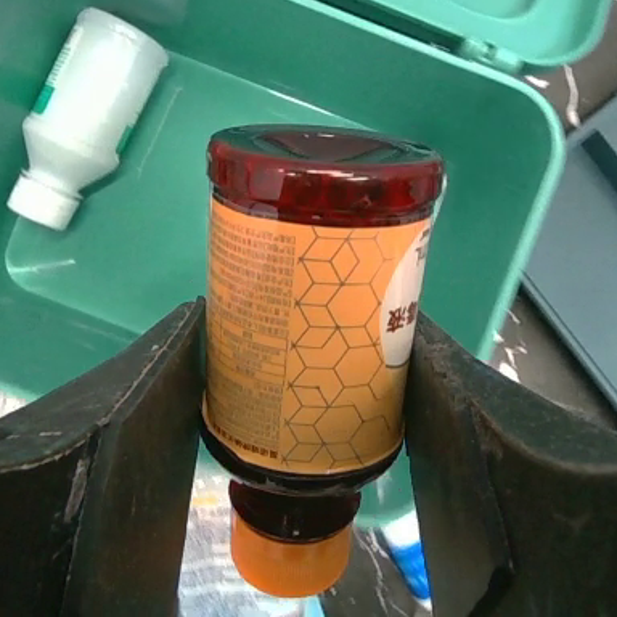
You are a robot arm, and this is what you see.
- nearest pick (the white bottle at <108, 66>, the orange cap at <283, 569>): the orange cap
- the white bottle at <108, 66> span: 9.8 centimetres
